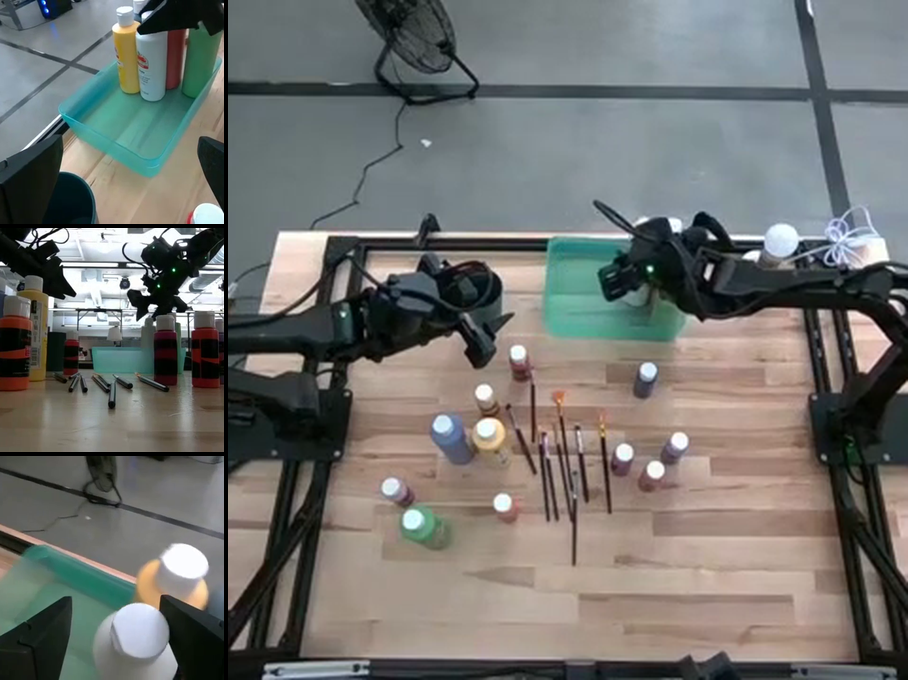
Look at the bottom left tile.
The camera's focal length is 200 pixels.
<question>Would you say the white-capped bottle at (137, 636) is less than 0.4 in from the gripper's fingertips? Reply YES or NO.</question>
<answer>NO</answer>
